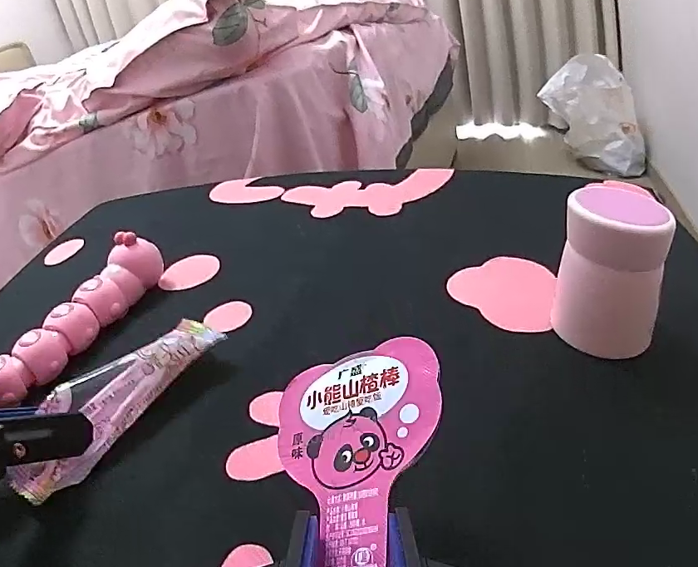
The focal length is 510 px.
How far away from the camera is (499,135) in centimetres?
214.5

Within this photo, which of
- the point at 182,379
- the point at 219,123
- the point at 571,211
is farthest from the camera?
the point at 219,123

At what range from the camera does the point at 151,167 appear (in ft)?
2.081

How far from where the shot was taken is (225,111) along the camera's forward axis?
1.880 feet

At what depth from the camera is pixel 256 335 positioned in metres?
0.253

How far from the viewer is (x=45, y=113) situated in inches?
27.11

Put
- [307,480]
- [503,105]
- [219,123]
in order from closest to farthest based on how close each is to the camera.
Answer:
[307,480] < [219,123] < [503,105]

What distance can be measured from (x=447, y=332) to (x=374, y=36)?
0.730m

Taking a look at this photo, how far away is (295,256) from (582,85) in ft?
5.533

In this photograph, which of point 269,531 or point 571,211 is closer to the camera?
point 269,531

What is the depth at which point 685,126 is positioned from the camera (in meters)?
1.190

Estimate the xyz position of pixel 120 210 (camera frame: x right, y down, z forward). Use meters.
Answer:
(-0.218, -0.079, 0.464)

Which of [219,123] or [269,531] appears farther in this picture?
[219,123]

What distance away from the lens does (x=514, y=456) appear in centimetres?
17.1

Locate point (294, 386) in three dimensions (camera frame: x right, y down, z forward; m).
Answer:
(-0.016, 0.031, 0.152)

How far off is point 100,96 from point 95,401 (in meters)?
0.544

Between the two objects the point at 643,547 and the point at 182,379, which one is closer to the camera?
the point at 643,547

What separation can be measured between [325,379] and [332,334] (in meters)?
0.100

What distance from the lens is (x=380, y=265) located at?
30.1cm

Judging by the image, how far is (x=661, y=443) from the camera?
0.545 ft

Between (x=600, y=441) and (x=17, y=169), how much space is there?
0.851m

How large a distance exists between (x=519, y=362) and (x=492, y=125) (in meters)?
2.217

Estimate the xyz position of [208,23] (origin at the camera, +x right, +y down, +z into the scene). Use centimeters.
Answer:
(-14.8, -29.1, 49.8)
